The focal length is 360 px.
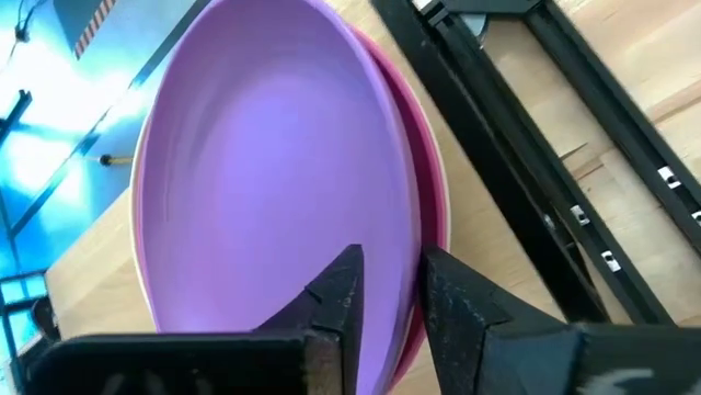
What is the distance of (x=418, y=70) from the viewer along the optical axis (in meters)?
0.14

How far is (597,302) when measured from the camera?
0.379 ft

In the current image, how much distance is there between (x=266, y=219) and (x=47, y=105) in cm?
301.0

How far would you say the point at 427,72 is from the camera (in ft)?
0.45

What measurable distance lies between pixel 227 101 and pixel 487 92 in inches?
7.75

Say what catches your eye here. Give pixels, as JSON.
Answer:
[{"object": "magenta pink plate", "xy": [429, 235]}]

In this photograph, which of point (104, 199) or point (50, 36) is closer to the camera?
point (104, 199)

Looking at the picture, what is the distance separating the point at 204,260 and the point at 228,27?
0.13m

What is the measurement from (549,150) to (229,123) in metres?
0.23

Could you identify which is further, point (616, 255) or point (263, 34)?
point (616, 255)

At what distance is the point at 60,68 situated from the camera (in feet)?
7.36

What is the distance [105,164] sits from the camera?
2.05 metres

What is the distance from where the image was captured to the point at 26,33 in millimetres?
2414

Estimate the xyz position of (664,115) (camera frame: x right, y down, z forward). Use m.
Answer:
(0.210, -0.056, 0.242)

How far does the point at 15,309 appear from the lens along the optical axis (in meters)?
2.19

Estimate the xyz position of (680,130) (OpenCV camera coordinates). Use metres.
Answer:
(0.218, -0.045, 0.238)

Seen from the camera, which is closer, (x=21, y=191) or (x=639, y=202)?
(x=639, y=202)

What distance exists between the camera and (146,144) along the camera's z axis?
0.677 feet
